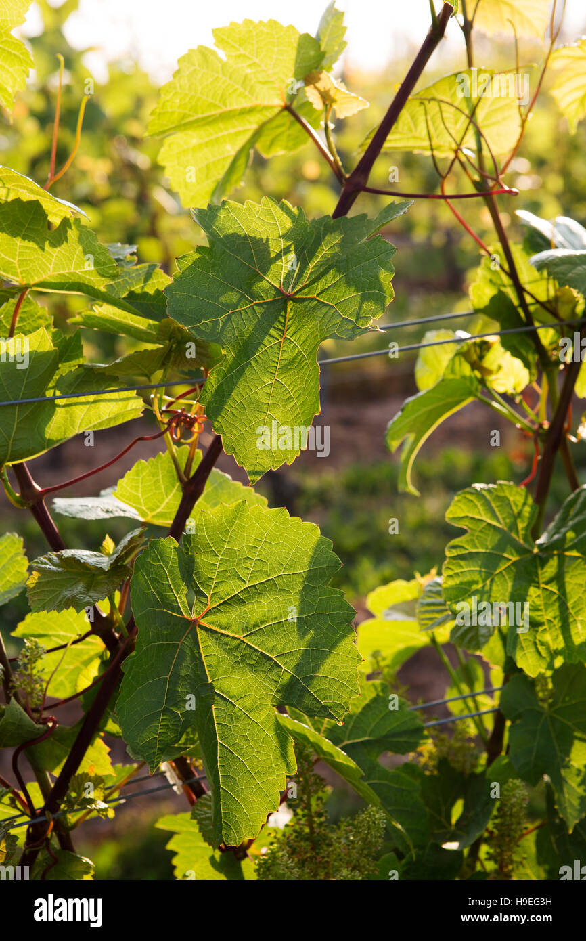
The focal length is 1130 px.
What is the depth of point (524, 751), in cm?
55.3
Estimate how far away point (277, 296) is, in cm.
45.7
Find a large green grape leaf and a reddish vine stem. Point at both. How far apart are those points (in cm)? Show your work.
Large green grape leaf: pixel (235, 653), depth ≈ 47.0 cm
Reddish vine stem: pixel (118, 661), depth ≈ 48.7 cm
Difference across the image ≈ 5.2 cm
Depth difference = 48.7 - 47.0 = 1.7 cm
Distance = √(difference across the image² + depth difference²) = √(5.2² + 1.7²) = 5.5 cm
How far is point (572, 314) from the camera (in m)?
0.58
